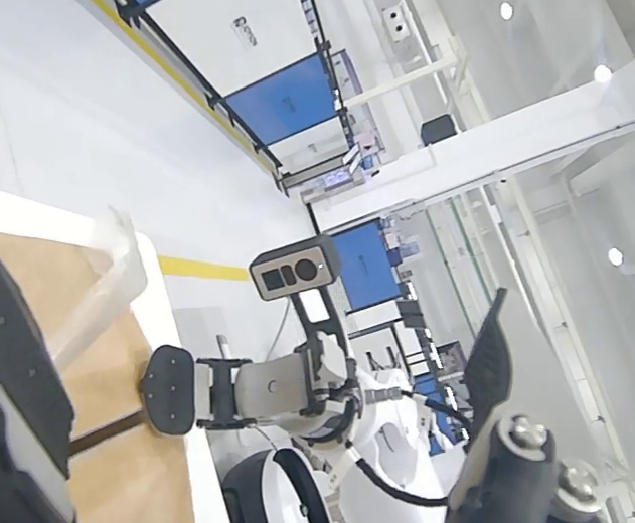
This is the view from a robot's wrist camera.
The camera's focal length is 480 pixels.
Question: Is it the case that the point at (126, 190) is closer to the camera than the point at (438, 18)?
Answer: yes

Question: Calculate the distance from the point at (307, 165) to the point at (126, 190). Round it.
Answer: 5.2 m

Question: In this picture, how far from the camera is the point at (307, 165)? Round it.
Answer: 7.3 m

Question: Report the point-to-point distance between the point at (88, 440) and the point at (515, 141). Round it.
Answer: 7.7 m

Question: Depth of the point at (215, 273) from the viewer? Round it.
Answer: 3.0 m

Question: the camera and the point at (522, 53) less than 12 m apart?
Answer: yes

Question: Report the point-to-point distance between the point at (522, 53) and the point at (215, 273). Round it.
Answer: 6.5 m

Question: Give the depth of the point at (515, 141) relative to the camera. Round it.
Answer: 7.2 m

